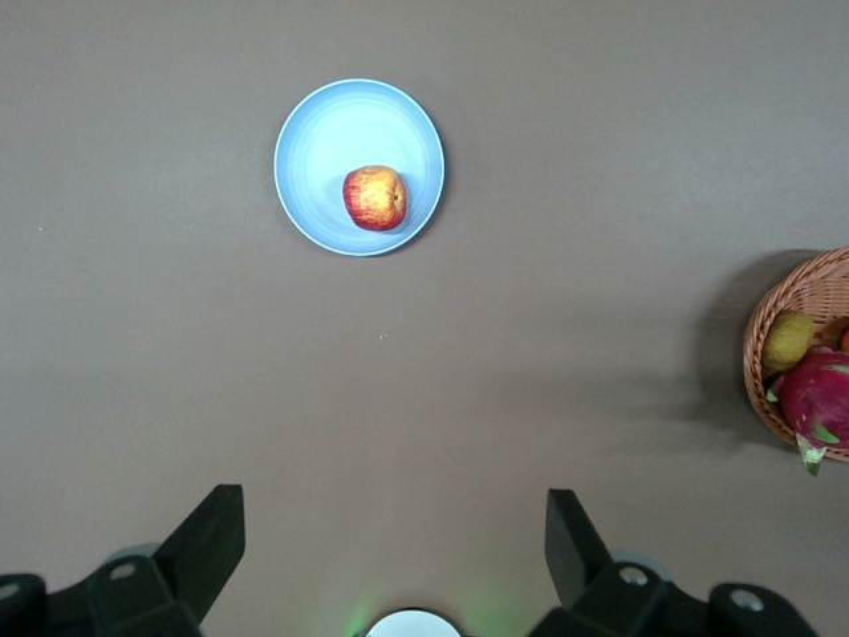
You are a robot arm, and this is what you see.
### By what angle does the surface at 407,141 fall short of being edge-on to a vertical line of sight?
80 degrees

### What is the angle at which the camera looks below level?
81 degrees

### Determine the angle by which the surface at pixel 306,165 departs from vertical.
74 degrees

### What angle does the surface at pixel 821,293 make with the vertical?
80 degrees

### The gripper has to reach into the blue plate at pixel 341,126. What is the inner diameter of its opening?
186 mm

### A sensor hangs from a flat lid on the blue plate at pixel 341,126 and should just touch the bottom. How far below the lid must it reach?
16 mm

